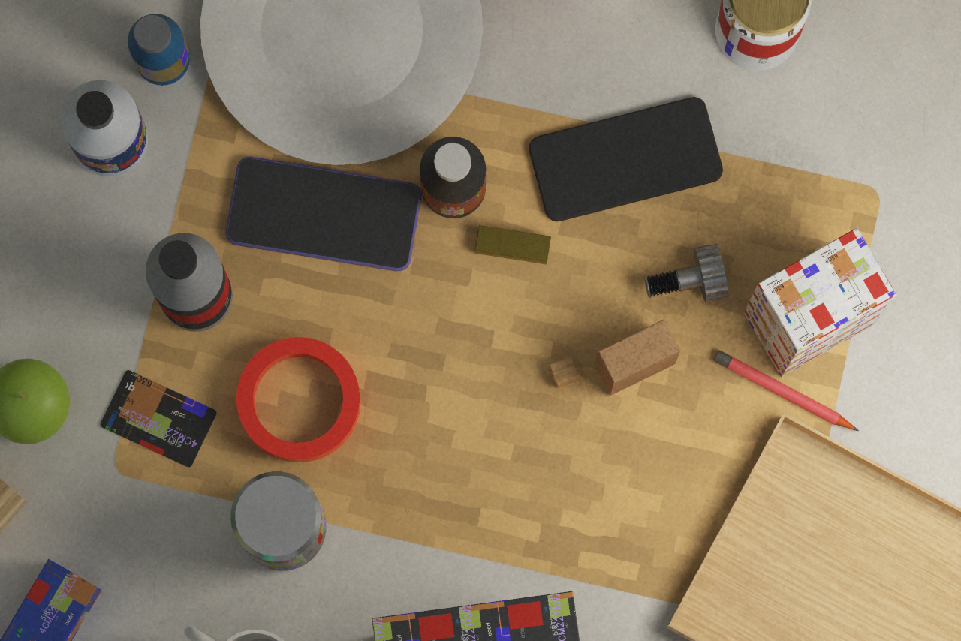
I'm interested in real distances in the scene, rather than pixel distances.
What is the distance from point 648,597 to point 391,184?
414 mm

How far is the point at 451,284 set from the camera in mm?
3156

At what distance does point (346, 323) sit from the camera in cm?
315.1

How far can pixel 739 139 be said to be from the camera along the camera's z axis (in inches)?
124.99

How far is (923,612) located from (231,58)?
754 millimetres

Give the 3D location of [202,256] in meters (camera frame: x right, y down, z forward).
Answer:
(-0.225, -0.052, 2.994)

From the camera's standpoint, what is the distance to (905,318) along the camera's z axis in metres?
3.152

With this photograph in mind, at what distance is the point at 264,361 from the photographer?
10.245 feet

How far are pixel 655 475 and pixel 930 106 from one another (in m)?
0.398

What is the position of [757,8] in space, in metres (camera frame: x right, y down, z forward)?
(0.228, -0.257, 3.047)

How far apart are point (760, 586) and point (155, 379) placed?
0.542m

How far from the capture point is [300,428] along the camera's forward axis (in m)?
3.139

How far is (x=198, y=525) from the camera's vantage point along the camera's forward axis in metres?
3.127

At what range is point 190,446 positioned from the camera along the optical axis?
123.45 inches

